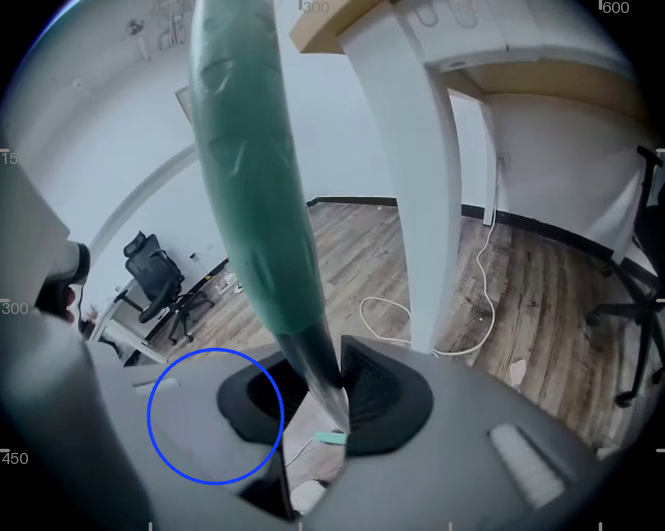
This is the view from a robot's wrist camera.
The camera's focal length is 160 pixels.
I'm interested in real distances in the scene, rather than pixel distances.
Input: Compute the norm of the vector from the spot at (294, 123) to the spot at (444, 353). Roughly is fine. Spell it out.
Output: two hundred ten centimetres
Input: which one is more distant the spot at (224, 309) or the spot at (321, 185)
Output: the spot at (321, 185)
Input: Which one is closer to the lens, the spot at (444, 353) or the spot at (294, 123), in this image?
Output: the spot at (444, 353)
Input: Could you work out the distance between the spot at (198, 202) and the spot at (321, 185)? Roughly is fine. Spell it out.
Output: one hundred forty-eight centimetres
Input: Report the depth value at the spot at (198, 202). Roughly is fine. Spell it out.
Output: one hundred forty-three centimetres
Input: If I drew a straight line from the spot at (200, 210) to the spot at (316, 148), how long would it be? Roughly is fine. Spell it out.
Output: one hundred fifty-one centimetres
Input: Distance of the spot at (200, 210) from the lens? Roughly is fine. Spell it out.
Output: one hundred forty-eight centimetres
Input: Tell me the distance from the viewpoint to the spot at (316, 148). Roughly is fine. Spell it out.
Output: one hundred thirty-seven centimetres
